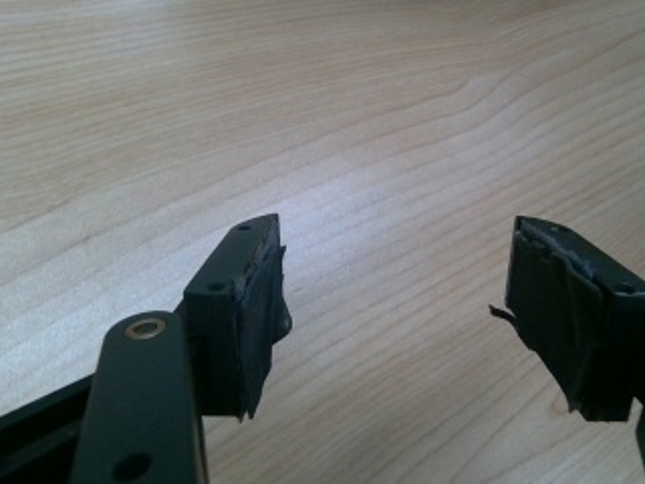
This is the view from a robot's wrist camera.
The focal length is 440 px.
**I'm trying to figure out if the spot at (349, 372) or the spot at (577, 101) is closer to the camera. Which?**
The spot at (349, 372).

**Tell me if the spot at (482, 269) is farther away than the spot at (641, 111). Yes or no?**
No.

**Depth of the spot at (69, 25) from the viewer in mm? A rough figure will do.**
158 mm.

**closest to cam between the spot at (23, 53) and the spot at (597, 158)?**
The spot at (23, 53).

